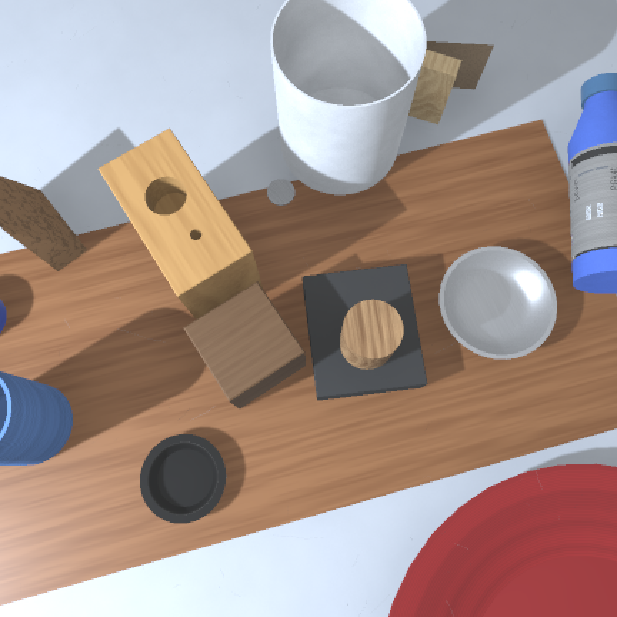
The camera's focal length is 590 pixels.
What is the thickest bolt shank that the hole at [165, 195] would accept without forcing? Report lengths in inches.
1 inch

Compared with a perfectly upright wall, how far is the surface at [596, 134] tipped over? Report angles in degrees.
49 deg

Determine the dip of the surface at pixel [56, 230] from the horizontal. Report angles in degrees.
72 deg

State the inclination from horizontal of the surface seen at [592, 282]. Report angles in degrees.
90 deg

